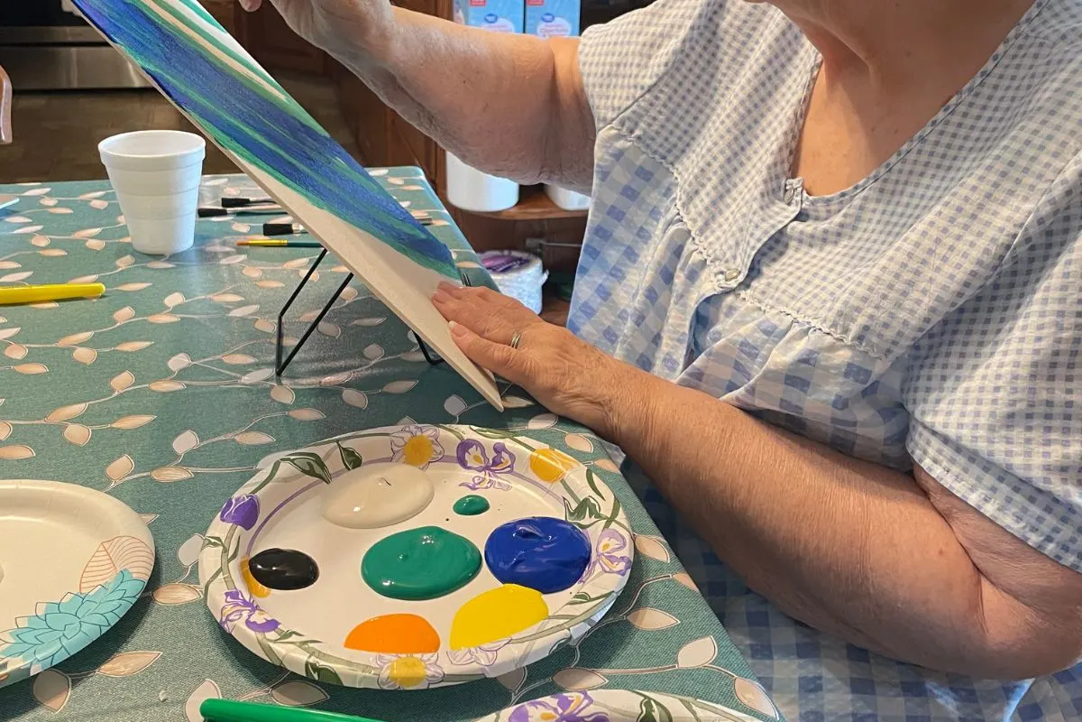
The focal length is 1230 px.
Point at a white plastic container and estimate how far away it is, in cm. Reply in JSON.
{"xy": [157, 186], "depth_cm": 98.7}
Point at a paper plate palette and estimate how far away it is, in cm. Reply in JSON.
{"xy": [413, 627], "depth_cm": 64.1}
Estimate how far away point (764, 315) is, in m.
0.82
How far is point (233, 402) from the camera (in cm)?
82.0
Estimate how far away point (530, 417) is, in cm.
82.1
